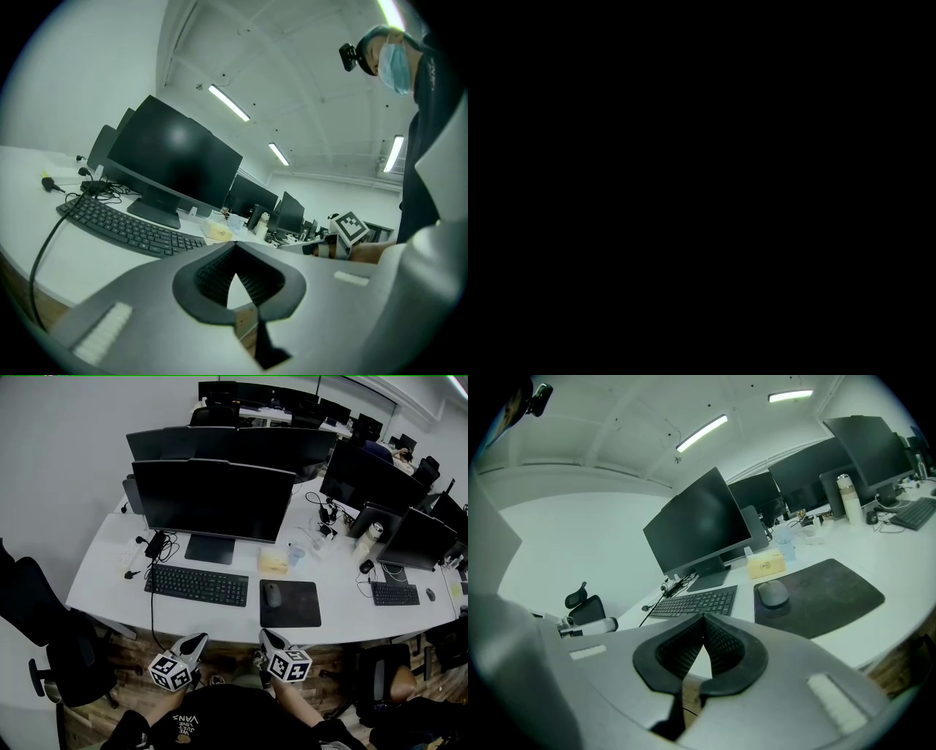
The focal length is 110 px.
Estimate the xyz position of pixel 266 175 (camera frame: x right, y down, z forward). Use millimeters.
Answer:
(1511, -483, 4970)

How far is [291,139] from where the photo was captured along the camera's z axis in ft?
10.694

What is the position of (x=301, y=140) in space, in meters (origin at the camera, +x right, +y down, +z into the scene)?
(2.167, -1.499, 3.101)

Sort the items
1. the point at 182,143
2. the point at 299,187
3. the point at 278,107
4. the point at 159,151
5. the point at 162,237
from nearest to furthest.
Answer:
the point at 162,237, the point at 159,151, the point at 182,143, the point at 278,107, the point at 299,187

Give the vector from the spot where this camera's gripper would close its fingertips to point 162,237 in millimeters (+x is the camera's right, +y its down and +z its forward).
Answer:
(-204, 86, 145)

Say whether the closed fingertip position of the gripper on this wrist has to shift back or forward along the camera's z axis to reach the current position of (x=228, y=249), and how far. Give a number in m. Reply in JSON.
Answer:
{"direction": "back", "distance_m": 0.020}

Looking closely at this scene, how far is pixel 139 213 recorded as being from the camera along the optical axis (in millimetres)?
313

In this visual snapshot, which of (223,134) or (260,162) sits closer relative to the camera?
(223,134)

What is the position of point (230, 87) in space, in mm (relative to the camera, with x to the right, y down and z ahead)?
(-99, -2575, 2277)

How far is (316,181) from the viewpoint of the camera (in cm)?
382.4

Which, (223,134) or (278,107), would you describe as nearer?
(278,107)

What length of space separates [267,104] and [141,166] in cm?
320.9

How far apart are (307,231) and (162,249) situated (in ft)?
7.181

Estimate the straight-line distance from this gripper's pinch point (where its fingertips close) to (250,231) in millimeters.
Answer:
887

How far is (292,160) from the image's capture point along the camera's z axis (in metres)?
4.244

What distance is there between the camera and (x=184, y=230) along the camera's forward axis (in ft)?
1.348

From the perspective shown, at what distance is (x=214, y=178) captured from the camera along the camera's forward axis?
507 millimetres

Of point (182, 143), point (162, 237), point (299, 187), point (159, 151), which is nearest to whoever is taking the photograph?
point (162, 237)

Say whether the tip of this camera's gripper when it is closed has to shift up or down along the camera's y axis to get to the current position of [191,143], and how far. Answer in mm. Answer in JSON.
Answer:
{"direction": "up", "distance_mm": 238}

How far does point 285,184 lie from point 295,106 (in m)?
3.112

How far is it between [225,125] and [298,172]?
3491 mm

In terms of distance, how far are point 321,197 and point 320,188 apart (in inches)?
14.44

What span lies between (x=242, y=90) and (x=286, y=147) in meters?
2.469

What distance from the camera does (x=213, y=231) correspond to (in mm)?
452

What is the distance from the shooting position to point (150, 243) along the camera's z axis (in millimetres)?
211

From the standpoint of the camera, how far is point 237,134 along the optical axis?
3908mm

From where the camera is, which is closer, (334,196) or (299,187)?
(334,196)
